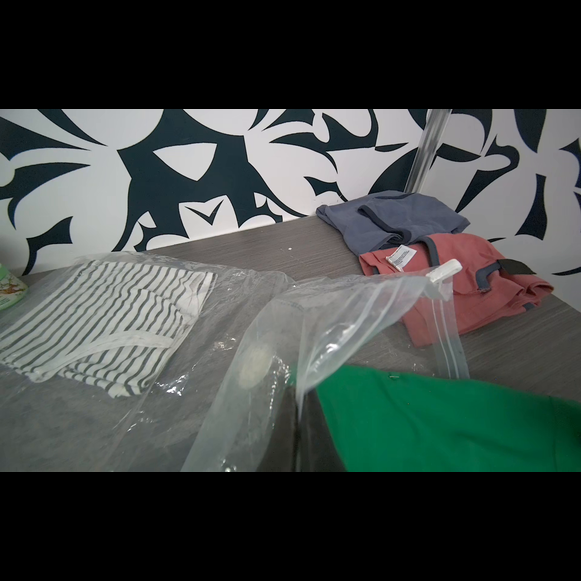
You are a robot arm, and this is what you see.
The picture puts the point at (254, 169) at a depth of 461 mm.
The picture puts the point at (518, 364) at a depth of 278 mm.
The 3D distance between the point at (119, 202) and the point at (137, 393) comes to 360 mm.
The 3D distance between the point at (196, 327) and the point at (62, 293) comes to 270 mm.
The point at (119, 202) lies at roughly 408 mm from the camera.
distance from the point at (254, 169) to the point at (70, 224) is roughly 383 mm
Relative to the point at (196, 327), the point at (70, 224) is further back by 89 mm.
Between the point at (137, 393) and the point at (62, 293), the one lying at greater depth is the point at (62, 293).
